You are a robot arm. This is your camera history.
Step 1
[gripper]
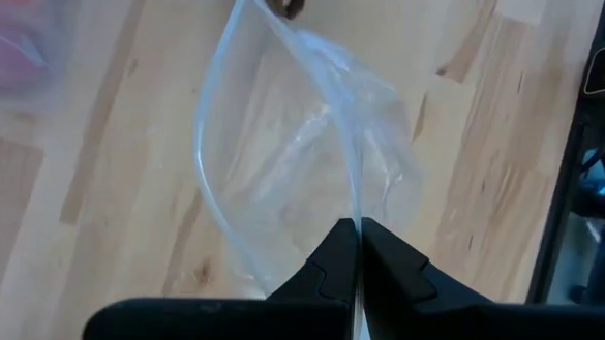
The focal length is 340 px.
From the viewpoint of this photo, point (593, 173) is 12.1 inches away.
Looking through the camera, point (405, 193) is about 11.8 inches away.
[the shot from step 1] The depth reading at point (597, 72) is 11.3 inches.
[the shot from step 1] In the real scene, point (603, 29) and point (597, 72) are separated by 2.3 inches, point to point.
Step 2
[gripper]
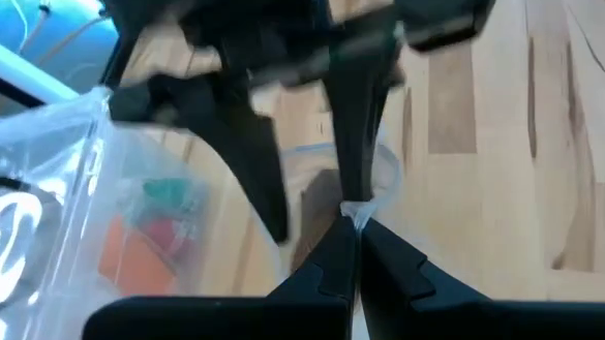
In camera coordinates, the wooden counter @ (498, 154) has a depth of 12.0 inches.
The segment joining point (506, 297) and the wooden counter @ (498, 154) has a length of 5.0 inches.
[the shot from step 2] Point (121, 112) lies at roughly 7.1 inches from the camera.
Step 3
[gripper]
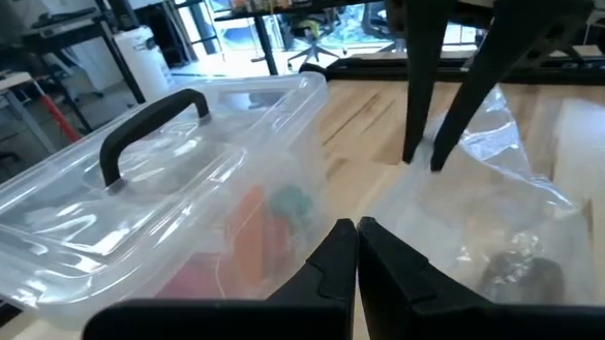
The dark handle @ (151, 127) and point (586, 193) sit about 16.0 inches from each other.
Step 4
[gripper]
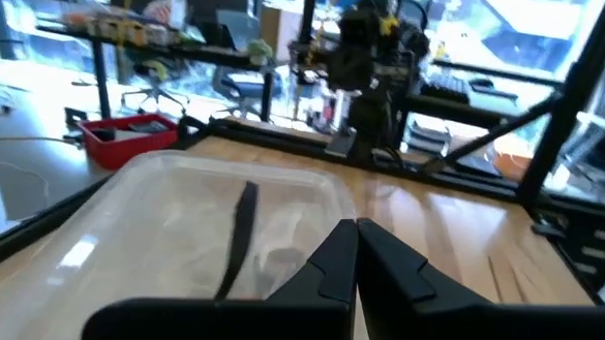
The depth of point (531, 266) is 18.7 inches.
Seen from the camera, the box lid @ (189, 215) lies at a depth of 12.7 inches.
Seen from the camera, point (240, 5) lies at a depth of 125.7 inches.
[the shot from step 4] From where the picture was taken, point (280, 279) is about 12.3 inches away.
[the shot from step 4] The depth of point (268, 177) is 13.0 inches.
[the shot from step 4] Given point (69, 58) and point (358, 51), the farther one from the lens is point (69, 58).
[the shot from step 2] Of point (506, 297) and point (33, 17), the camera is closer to point (506, 297).
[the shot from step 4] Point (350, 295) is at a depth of 2.4 inches.
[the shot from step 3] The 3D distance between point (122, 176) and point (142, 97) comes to 59.8 inches.
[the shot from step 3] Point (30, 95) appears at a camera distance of 115.6 inches.
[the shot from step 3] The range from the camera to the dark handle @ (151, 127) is 9.5 inches.
